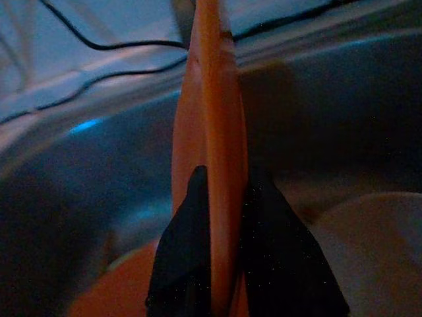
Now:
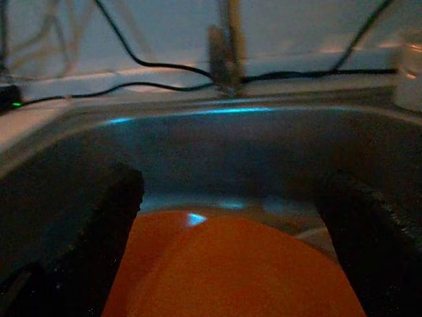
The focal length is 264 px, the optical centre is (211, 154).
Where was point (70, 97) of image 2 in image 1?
[36, 110]
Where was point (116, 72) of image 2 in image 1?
[80, 70]
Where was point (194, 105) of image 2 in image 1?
[171, 85]
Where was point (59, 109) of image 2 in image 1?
[25, 125]
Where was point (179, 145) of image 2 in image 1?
[164, 136]
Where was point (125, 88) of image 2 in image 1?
[95, 85]
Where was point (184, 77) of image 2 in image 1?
[156, 56]
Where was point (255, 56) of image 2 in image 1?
[233, 10]
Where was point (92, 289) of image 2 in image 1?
on the gripper
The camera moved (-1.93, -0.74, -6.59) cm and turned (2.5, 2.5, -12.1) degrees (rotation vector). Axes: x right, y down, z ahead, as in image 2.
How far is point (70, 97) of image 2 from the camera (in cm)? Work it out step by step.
Match in image 1: (36, 110)
Lens distortion: small
Without the rotation = (36, 110) rotated by (-2.5, -2.5, 12.1) degrees = (33, 83)
Shift in x = 33 - 70 = -37 px
Pixels from centre = 33 - 211 = -178 px
Depth = (focal length * move right - pixels from centre * move ahead) / shift = (264 * (-1.93) - (-178) * (-6.59)) / (-37) = (-509.52 - 1173.02) / (-37) = -1682.54 / (-37) = 45.5 cm
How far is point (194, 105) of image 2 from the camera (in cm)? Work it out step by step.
Match in image 1: (171, 85)
Lens distortion: small
Without the rotation = (171, 85) rotated by (-2.5, -2.5, 12.1) degrees = (174, 89)
Shift in x = 174 - 194 = -20 px
Pixels from centre = 174 - 211 = -37 px
Depth = (focal length * move right - pixels from centre * move ahead) / shift = (264 * (-1.93) - (-37) * (-6.59)) / (-20) = (-509.52 - 243.83) / (-20) = -753.35 / (-20) = 37.7 cm
